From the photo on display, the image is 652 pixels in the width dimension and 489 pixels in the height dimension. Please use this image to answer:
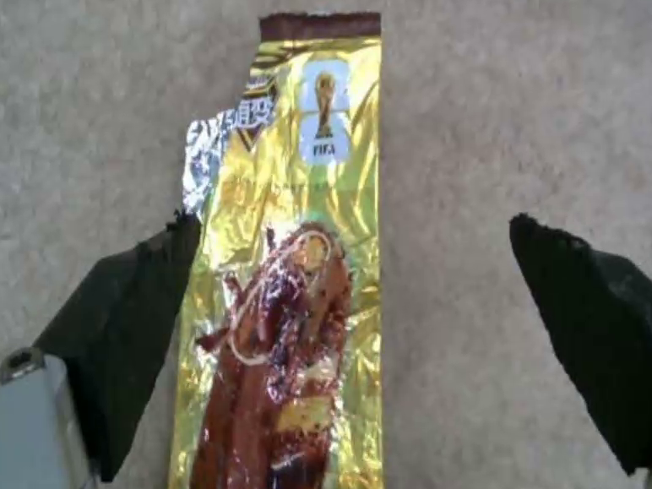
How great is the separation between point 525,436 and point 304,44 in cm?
16.5

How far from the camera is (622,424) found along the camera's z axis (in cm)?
8.8

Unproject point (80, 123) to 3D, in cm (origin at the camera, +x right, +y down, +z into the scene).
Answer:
(-9.6, -3.6, 16.0)

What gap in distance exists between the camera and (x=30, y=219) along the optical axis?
0.150 meters

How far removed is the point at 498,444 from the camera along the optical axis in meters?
0.184

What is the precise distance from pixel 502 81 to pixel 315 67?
0.368 feet

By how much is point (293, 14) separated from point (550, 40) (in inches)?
6.15

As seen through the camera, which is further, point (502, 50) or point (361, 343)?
point (502, 50)

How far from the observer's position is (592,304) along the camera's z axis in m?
0.096

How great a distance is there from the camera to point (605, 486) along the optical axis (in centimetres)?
19.4

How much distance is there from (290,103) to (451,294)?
0.319ft

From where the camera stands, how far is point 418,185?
19.6 cm

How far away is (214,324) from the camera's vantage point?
0.155 metres

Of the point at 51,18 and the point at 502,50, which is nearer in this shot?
the point at 51,18

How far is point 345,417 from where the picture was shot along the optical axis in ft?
0.506

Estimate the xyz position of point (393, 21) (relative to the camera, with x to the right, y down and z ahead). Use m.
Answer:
(0.035, -0.086, 0.210)

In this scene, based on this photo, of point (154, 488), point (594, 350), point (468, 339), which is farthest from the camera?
point (468, 339)
